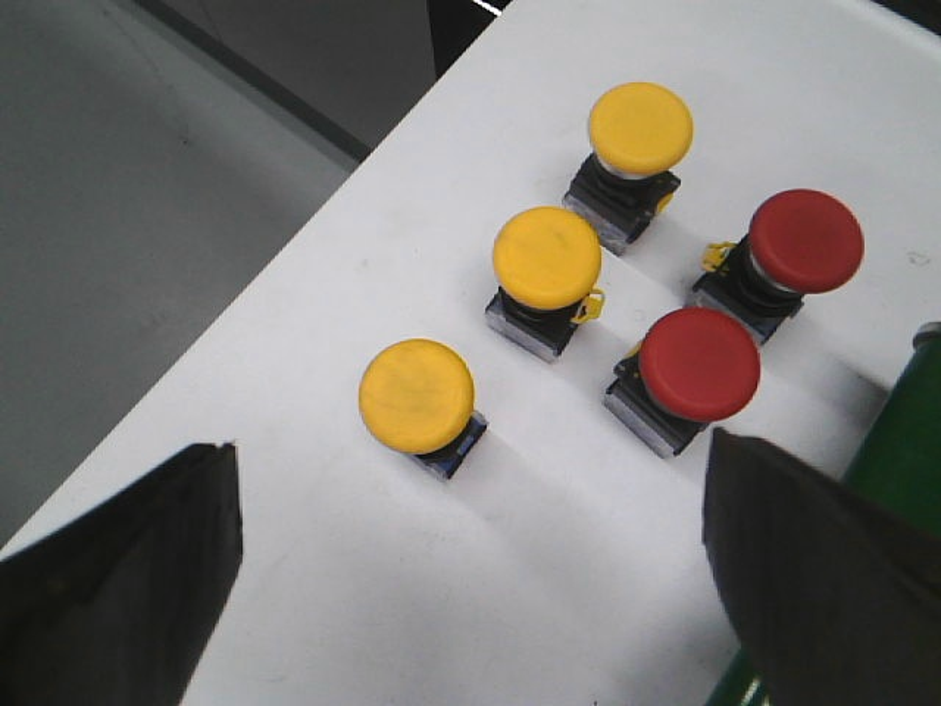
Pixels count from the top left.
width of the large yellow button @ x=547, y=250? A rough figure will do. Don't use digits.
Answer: thirty-seven millimetres
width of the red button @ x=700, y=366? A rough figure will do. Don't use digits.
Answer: thirty-seven millimetres
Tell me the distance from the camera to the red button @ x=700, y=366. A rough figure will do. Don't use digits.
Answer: two hundred thirty-three millimetres
